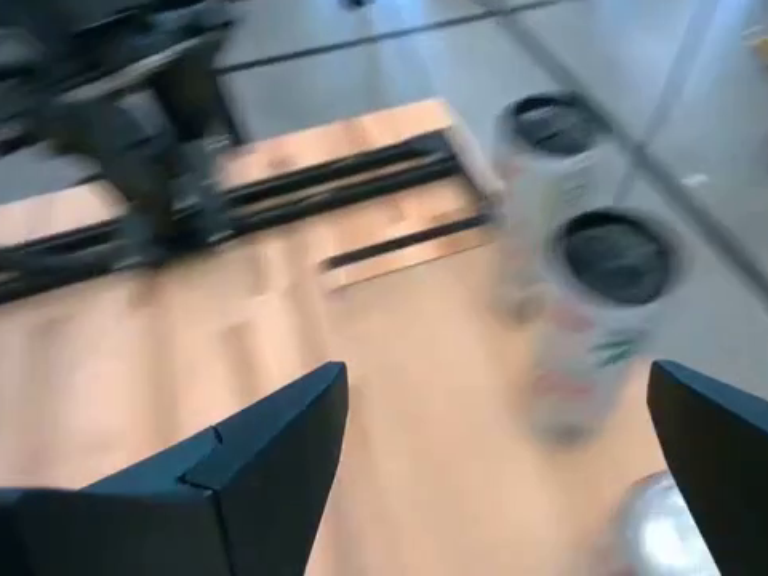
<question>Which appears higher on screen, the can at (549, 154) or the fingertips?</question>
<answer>In the camera image, the can at (549, 154) appears higher than the fingertips.</answer>
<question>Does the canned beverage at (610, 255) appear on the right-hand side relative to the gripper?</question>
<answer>yes</answer>
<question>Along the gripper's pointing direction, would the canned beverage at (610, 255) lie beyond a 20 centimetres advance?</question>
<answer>no</answer>
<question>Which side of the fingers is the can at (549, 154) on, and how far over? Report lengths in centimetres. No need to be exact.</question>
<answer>Just about 4 centimetres to the right.</answer>
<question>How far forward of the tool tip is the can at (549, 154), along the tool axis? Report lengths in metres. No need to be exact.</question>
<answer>0.18 metres more.</answer>
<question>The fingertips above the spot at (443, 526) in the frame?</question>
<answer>Yes.</answer>
